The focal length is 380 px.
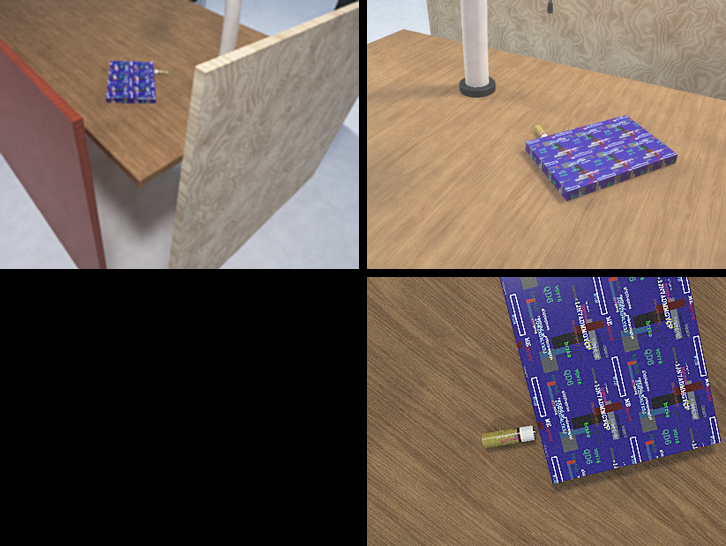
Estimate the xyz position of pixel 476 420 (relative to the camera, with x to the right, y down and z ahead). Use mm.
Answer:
(-70, 9, 369)

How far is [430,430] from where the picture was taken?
369 millimetres

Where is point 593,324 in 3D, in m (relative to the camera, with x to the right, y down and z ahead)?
(0.041, -0.077, 0.342)

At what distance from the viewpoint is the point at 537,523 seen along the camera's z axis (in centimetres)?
37.5

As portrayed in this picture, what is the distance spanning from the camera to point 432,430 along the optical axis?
36.9 centimetres

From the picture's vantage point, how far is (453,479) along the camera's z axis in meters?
0.372

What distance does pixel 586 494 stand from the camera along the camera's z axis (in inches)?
14.71

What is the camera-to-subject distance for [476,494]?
14.69 inches

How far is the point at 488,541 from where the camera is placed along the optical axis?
0.376 metres

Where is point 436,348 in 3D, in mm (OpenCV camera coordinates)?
(-106, -60, 364)

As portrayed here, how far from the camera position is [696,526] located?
0.376m

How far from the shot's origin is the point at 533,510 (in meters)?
0.374
